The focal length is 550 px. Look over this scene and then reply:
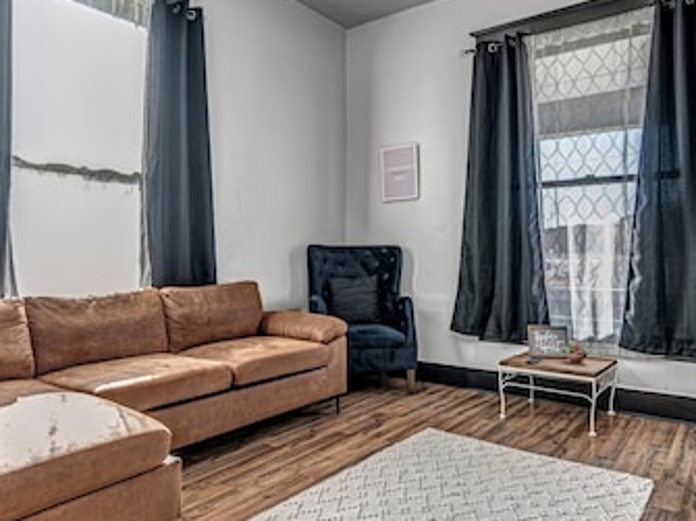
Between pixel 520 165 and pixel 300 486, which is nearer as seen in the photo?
pixel 300 486

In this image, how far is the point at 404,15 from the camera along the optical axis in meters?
4.62

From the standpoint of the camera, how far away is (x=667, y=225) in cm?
336

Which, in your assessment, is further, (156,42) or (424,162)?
(424,162)

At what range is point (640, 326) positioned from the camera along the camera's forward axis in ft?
11.3

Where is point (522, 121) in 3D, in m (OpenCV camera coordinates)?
(1.25, -1.01, 3.88)

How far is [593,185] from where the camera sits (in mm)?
3684

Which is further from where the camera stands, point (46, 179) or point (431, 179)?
point (431, 179)

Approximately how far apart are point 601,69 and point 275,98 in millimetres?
2370

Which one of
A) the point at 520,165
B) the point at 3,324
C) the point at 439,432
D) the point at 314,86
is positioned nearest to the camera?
the point at 3,324

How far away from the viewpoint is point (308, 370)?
130 inches

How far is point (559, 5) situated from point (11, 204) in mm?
3697

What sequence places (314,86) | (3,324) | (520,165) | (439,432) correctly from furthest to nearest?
1. (314,86)
2. (520,165)
3. (439,432)
4. (3,324)

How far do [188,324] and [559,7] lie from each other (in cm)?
331

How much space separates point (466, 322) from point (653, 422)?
135 cm

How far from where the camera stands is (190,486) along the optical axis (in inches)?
98.5

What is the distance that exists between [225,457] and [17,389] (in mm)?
1044

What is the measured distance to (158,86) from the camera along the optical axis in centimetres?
332

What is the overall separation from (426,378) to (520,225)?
1476 mm

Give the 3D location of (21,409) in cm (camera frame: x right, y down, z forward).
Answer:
(-116, 53, 197)

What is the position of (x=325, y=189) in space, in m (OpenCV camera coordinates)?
(-0.20, -0.63, 4.77)

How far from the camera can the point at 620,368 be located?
3.61 m

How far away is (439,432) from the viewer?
3.21 m
